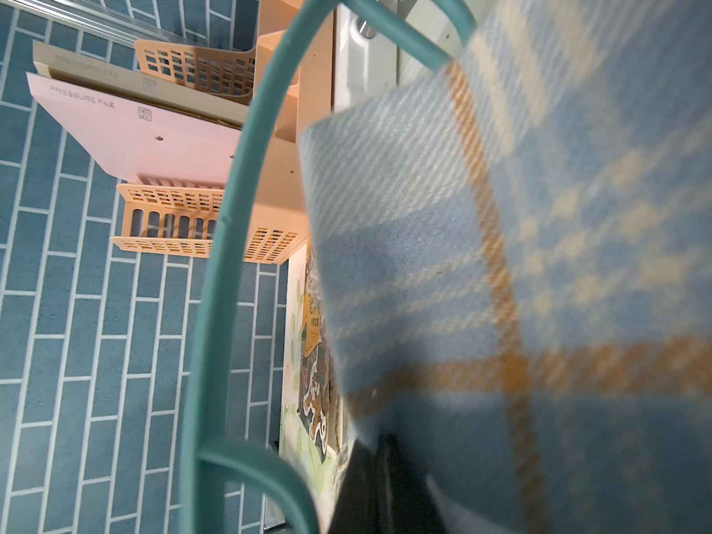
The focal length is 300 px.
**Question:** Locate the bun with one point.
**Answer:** no bun in view

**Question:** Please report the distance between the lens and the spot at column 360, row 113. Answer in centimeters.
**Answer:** approximately 8.0 cm

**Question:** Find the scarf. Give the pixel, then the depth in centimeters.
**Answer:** column 583, row 231, 5.2 cm

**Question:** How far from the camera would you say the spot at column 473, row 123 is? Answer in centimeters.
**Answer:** approximately 7.1 cm

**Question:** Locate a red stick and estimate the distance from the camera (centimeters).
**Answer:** no red stick visible

